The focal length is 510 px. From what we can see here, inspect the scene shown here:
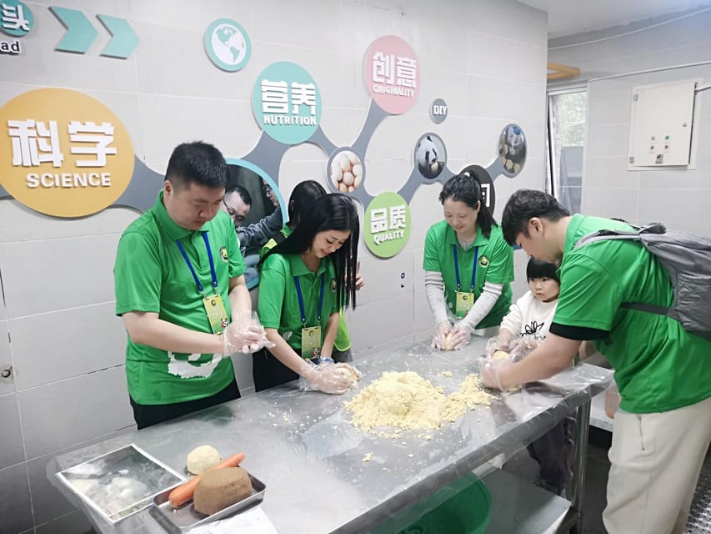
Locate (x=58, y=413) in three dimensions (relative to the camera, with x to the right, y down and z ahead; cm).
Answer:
(-121, 60, 209)

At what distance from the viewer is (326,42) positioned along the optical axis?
275 cm

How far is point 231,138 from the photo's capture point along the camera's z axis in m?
2.43

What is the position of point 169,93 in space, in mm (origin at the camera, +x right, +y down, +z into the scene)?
(-808, -751, 2219)

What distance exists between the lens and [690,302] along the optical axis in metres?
1.41

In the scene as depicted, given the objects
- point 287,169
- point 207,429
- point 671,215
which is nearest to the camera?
point 207,429

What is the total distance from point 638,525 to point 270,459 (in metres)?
1.16

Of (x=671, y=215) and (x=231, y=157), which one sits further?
(x=671, y=215)

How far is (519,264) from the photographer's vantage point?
4.13m

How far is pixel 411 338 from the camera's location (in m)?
3.47

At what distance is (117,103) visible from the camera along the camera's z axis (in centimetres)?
209

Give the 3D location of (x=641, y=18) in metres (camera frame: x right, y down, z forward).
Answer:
(2.42, -2.10, 4.32)

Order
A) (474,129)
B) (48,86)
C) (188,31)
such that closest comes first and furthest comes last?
(48,86)
(188,31)
(474,129)

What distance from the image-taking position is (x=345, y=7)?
2820mm

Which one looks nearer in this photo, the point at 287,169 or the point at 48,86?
the point at 48,86

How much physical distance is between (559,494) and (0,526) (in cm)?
222

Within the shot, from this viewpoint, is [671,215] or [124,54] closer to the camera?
[124,54]

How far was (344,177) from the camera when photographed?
9.57 feet

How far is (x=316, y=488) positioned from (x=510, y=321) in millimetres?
1336

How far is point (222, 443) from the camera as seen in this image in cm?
150

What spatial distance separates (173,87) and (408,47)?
157 centimetres

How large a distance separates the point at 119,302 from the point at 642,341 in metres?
1.56

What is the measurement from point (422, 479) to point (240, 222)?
5.36 feet
